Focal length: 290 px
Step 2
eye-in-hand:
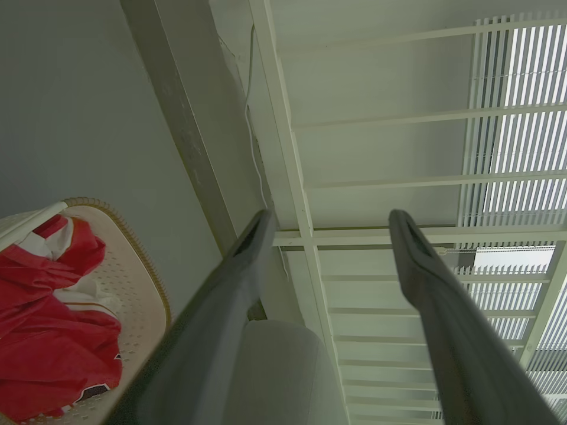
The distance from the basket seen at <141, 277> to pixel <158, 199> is 9.5 inches.
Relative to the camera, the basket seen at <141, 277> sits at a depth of 18.9 inches.
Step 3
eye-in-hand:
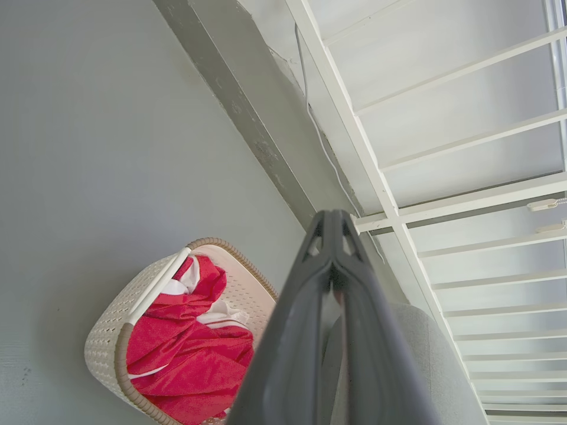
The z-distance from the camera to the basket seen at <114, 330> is 13.2 inches.
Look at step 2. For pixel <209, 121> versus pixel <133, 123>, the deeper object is pixel <209, 121>.
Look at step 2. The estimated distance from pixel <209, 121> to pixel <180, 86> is 4.6 inches.
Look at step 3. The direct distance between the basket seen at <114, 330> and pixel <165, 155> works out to 13.2 inches.
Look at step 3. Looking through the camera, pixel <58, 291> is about 15.8 inches away.
